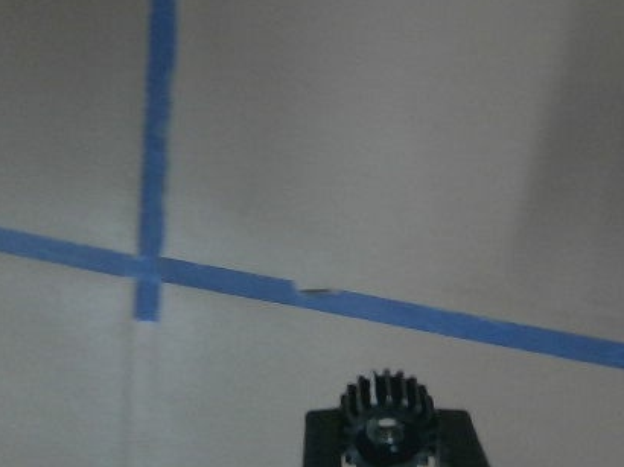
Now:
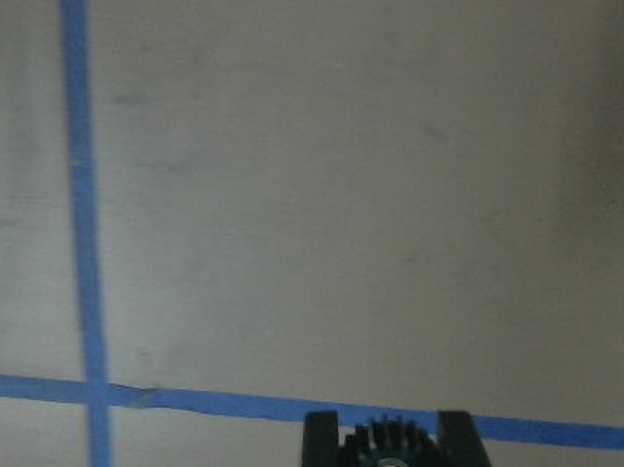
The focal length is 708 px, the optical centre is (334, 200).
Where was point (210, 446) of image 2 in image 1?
out of view
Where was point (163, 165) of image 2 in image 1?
out of view
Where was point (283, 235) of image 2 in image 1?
out of view
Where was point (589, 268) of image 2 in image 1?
out of view
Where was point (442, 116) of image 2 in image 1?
out of view
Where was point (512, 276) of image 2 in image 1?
out of view
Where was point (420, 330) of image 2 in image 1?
out of view
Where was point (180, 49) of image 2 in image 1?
out of view
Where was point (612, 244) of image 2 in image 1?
out of view
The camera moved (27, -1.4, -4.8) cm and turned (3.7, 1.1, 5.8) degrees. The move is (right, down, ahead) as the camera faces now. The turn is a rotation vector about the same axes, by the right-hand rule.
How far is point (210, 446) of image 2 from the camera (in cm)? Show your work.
In image 1: out of view, so can't triangulate
Estimated depth ≈ 29.0 cm
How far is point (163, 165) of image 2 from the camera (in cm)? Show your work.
In image 1: out of view, so can't triangulate
Estimated depth ≈ 26.6 cm
